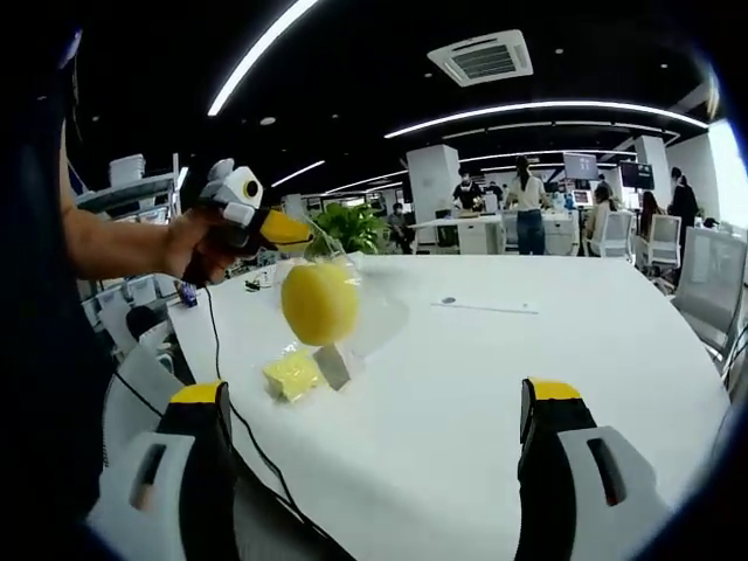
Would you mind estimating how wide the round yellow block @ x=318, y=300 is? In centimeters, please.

roughly 6.5 centimeters

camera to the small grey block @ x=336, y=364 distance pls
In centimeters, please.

roughly 20.0 centimeters

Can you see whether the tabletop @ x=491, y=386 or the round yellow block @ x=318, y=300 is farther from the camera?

the tabletop

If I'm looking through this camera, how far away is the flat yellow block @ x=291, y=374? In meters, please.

roughly 0.365 meters

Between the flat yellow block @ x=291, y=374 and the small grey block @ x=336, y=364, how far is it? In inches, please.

roughly 8.4 inches

